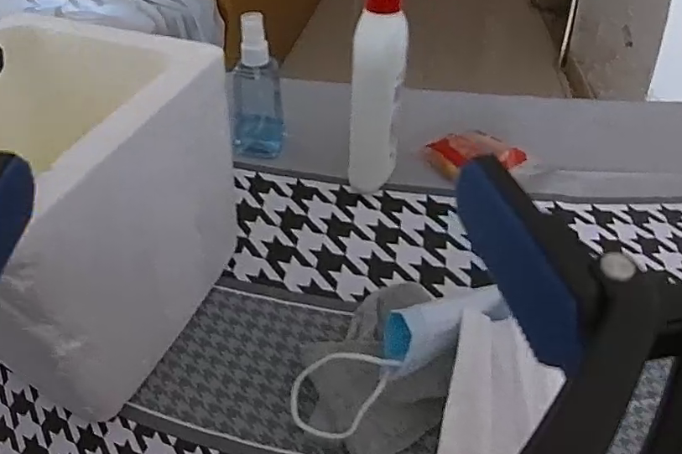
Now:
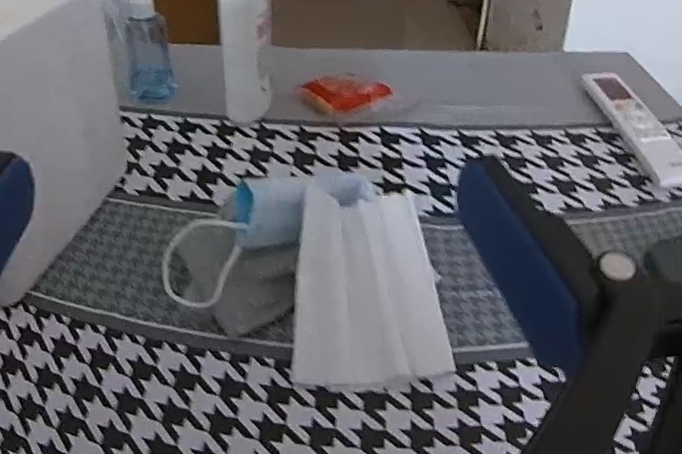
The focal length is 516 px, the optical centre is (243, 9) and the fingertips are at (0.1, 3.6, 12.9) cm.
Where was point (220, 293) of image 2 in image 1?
[356, 426]
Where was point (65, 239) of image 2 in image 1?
[169, 341]
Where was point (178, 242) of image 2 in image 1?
[311, 369]
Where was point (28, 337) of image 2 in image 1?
out of view
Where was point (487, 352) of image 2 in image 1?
out of view
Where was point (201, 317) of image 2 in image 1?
[330, 444]
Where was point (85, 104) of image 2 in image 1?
[202, 193]
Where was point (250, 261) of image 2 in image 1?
[392, 391]
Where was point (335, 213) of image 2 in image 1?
[486, 332]
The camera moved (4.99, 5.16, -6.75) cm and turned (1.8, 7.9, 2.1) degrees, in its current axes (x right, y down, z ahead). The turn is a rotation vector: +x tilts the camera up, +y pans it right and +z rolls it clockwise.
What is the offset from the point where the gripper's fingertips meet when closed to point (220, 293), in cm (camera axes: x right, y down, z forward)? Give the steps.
In image 1: (356, 426)
Lens distortion: too large to triangulate
Depth by eye ~ 25.3 cm
Right of the camera ~ -1.3 cm
Down from the camera ~ 15.7 cm
From the fingertips = (right, down, depth) - fingertips = (-1.3, 15.7, 25.3) - (0.1, 3.6, 12.9) = (-1.4, 12.1, 12.4) cm
Between the fingers? no
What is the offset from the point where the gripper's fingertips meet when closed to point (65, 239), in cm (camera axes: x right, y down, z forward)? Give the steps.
In image 1: (169, 341)
Lens distortion: too large to triangulate
Depth by eye ~ 31.0 cm
Right of the camera ~ -12.1 cm
Down from the camera ~ 15.7 cm
From the fingertips = (right, down, depth) - fingertips = (-12.1, 15.7, 31.0) - (0.1, 3.6, 12.9) = (-12.2, 12.1, 18.1) cm
Between the fingers? no
